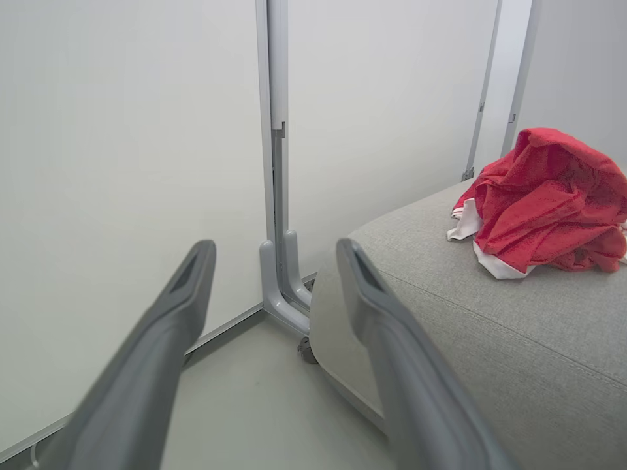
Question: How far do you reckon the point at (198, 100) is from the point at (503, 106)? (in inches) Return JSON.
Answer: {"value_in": 48.4}

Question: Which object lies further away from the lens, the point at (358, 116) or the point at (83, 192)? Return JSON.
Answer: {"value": "point at (358, 116)"}

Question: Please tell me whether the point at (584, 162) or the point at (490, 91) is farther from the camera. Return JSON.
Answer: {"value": "point at (490, 91)"}

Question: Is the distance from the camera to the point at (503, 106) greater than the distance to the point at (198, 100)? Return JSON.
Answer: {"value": true}

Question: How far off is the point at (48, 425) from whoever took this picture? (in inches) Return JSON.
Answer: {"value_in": 19.3}

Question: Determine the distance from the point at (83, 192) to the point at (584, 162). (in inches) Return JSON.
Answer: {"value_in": 24.5}

